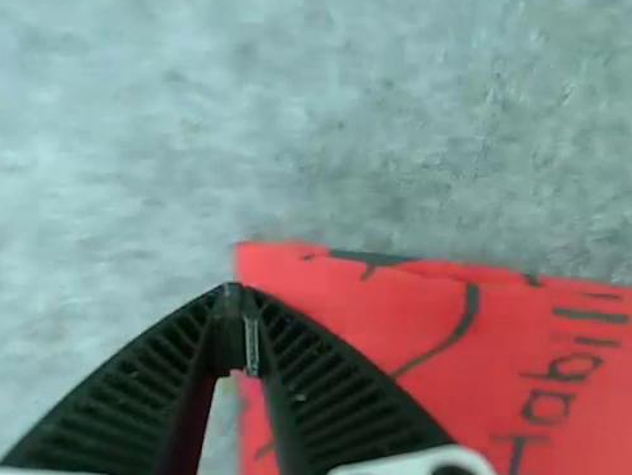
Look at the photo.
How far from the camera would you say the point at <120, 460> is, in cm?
About 8.0 cm.
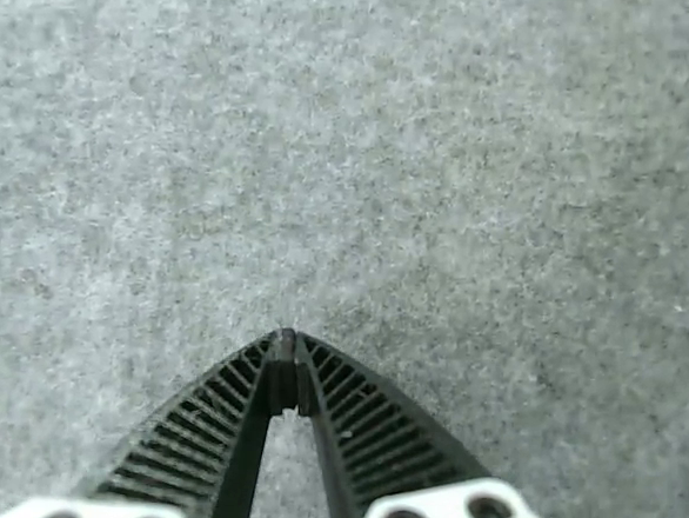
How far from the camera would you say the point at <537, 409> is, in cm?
About 13.2 cm.
